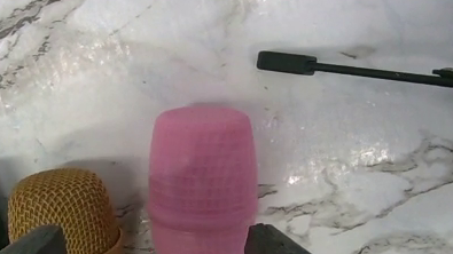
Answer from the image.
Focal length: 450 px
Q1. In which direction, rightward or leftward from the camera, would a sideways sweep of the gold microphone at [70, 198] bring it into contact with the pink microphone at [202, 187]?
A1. rightward

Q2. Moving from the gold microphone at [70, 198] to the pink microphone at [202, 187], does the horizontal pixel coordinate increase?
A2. yes

